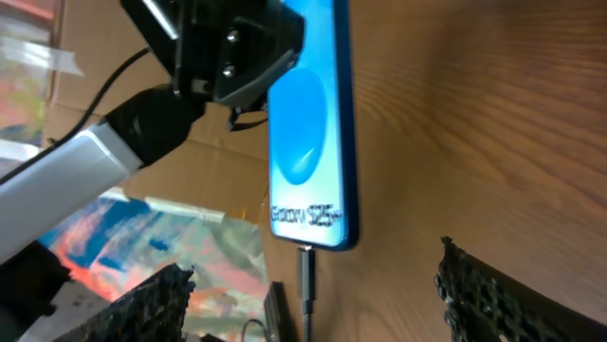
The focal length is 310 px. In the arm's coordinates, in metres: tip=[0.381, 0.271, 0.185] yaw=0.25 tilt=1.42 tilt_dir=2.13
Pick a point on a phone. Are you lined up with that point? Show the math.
Phone: at (310, 105)
Where the gripper would land if lowered straight down: right of the picture
Error right in the picture ≈ 0.019 m (measured parallel to the ground, though from here the point appears left of the landing spot)
Error up in the picture ≈ 0.070 m
Picture right, in the arm's axes = (cos(yaw), sin(yaw)) = (cos(0.25), sin(0.25)) = (0.969, 0.247)
Picture up, in the arm's axes = (-sin(yaw), cos(yaw)) = (-0.247, 0.969)
Move = error right * picture right + error up * picture up = 0.019 * (0.969, 0.247) + 0.070 * (-0.247, 0.969) = (0.001, 0.073) m
Target = tip + move = (0.381, 0.271) + (0.001, 0.073) = (0.382, 0.344) m
Distance to move = sqrt(0.001^2 + 0.073^2) = 0.073 m
Lined up (within 0.02 m)? 0.073 >= 0.02, so no
